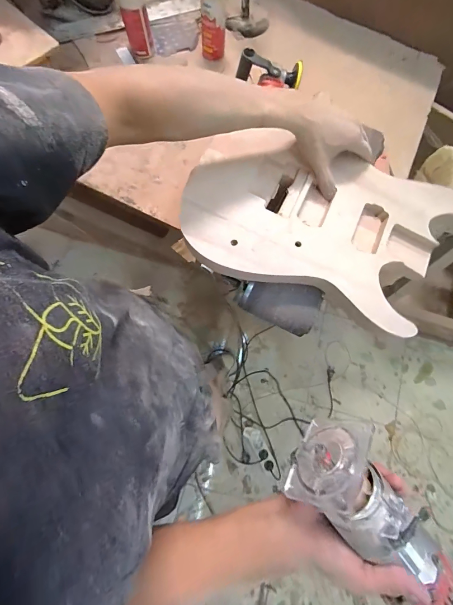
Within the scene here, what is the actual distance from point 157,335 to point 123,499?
0.213 m

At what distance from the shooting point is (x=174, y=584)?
0.366 metres

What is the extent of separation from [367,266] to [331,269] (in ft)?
0.176

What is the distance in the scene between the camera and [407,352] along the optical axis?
4.948 ft

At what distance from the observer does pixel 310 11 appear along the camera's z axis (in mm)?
878

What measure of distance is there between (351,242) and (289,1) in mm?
985

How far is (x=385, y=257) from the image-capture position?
0.435 meters

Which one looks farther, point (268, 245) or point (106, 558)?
point (268, 245)

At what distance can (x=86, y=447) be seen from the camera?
0.768 feet

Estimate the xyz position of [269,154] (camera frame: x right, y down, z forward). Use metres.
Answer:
(0.068, -0.230, 0.451)

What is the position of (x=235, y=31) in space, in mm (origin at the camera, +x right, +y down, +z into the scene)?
(26, -819, 839)

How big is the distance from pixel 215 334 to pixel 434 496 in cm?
108.3

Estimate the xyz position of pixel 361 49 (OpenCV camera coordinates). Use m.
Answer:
(0.446, -0.837, 0.896)

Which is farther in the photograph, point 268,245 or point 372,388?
point 372,388

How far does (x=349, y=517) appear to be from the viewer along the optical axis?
333mm

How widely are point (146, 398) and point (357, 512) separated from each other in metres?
0.234

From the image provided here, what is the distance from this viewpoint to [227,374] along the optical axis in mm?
1387

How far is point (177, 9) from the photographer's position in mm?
837

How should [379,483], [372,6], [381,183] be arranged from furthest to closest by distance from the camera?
1. [372,6]
2. [381,183]
3. [379,483]

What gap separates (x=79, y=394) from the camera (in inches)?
9.43

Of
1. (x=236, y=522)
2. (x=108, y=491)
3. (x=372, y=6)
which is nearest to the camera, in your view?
(x=108, y=491)

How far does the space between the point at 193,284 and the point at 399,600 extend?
1165 millimetres

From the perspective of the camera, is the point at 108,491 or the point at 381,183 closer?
the point at 108,491
